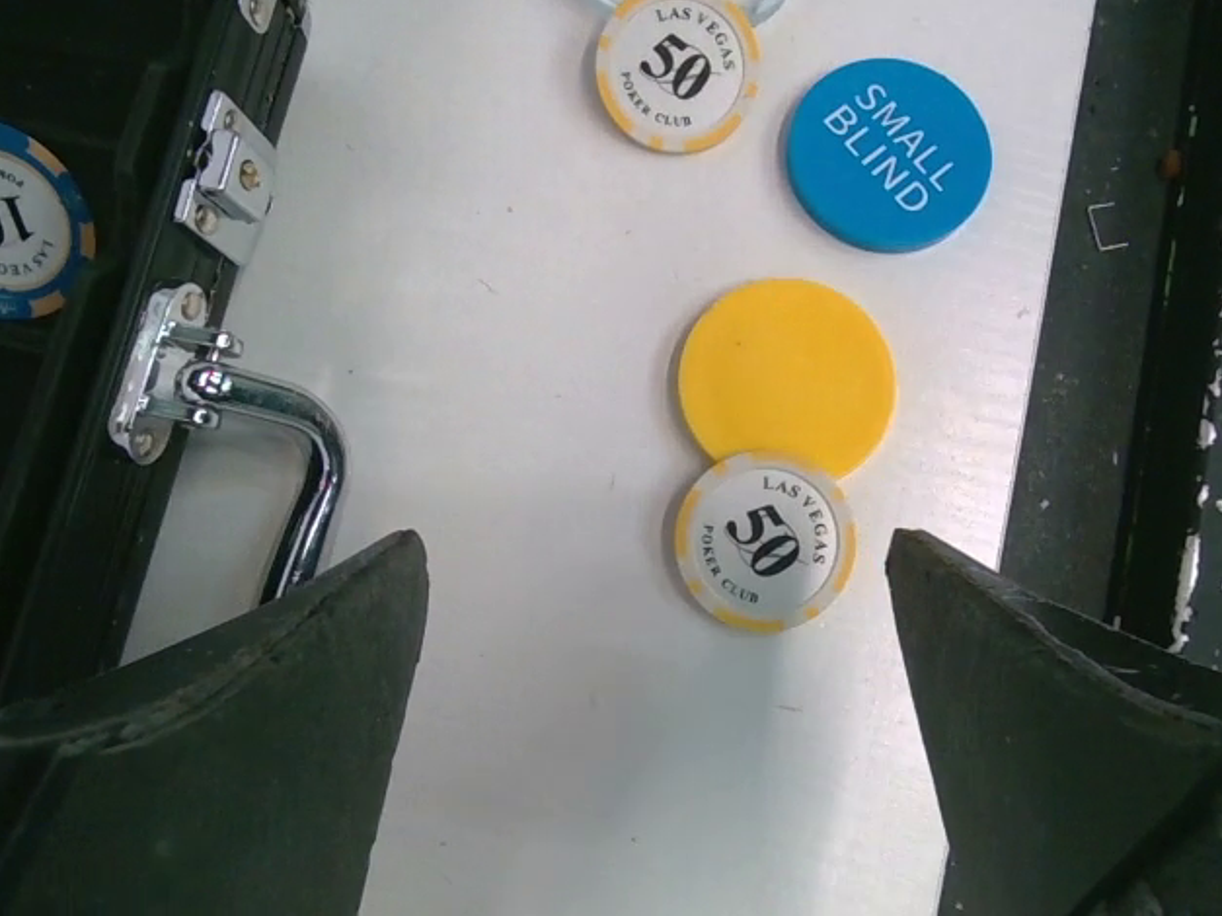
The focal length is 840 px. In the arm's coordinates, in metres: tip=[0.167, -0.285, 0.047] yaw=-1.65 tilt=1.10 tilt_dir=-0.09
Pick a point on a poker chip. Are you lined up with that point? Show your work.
Poker chip: at (763, 521)
Spot straight below the gripper: (655, 569)
Offset right in the picture ≈ 0.023 m
Offset up in the picture ≈ 0.010 m
Picture right, in the arm's axes = (cos(yaw), sin(yaw)) = (cos(-1.65), sin(-1.65)) = (-0.079, -0.997)
Picture up, in the arm's axes = (-sin(yaw), cos(yaw)) = (0.997, -0.079)
Move = offset right × picture right + offset up × picture up = 0.023 × (-0.079, -0.997) + 0.010 × (0.997, -0.079) = (0.008, -0.024) m
New position = tip + move = (0.167, -0.285) + (0.008, -0.024) = (0.175, -0.309) m
Distance to move = √(0.008² + (-0.024)²) = 0.025 m
Lined up (within 0.02 m)? 0.025 ≥ 0.02, so no
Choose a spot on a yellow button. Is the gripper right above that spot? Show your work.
Yellow button: at (786, 359)
Spot straight below the gripper: (655, 569)
Offset right in the picture ≈ 0.030 m
Offset up in the picture ≈ 0.048 m
Picture right, in the arm's axes = (cos(yaw), sin(yaw)) = (cos(-1.65), sin(-1.65)) = (-0.079, -0.997)
Picture up, in the arm's axes = (-sin(yaw), cos(yaw)) = (0.997, -0.079)
Move = offset right × picture right + offset up × picture up = 0.030 × (-0.079, -0.997) + 0.048 × (0.997, -0.079) = (0.045, -0.034) m
New position = tip + move = (0.167, -0.285) + (0.045, -0.034) = (0.212, -0.319) m
Distance to move = √(0.045² + (-0.034)²) = 0.056 m
Lined up (within 0.02 m)? 0.056 ≥ 0.02, so no
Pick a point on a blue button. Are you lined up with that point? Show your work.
Blue button: at (889, 137)
Spot straight below the gripper: (655, 569)
Offset right in the picture ≈ 0.057 m
Offset up in the picture ≈ 0.104 m
Picture right, in the arm's axes = (cos(yaw), sin(yaw)) = (cos(-1.65), sin(-1.65)) = (-0.079, -0.997)
Picture up, in the arm's axes = (-sin(yaw), cos(yaw)) = (0.997, -0.079)
Move = offset right × picture right + offset up × picture up = 0.057 × (-0.079, -0.997) + 0.104 × (0.997, -0.079) = (0.099, -0.065) m
New position = tip + move = (0.167, -0.285) + (0.099, -0.065) = (0.266, -0.350) m
Distance to move = √(0.099² + (-0.065)²) = 0.118 m
Lined up (within 0.02 m)? 0.118 ≥ 0.02, so no
